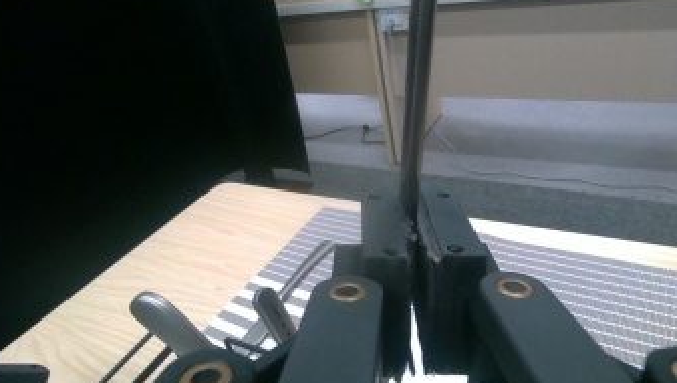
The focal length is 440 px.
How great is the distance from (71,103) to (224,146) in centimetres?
57.7

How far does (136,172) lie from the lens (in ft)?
4.859

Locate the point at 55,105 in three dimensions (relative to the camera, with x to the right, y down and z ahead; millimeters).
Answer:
(-781, -237, 1250)

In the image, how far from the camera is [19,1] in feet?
3.734

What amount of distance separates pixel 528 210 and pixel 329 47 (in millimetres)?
1016

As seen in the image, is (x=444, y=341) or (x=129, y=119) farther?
(x=129, y=119)

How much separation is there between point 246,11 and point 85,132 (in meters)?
0.643

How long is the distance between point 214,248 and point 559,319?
1.884ft

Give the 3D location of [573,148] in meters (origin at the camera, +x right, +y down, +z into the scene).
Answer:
(1.016, -0.187, 1.828)

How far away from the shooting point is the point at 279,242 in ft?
1.903

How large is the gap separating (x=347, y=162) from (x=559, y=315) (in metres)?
1.990

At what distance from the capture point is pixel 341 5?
1.647 metres

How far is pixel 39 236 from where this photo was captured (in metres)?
1.259

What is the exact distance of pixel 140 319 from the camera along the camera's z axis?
0.177 meters

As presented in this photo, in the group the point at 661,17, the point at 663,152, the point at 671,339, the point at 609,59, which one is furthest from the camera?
the point at 663,152

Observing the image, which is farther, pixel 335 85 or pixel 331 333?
pixel 335 85

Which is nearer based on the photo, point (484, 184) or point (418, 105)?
point (418, 105)

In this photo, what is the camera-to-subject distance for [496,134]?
6.713 ft

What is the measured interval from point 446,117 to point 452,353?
2308 mm

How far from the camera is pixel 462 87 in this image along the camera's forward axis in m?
1.645

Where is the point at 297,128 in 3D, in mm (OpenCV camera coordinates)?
(-158, -248, 1724)

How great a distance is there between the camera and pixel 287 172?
1886mm

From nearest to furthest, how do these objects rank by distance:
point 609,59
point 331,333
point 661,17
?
point 331,333
point 661,17
point 609,59
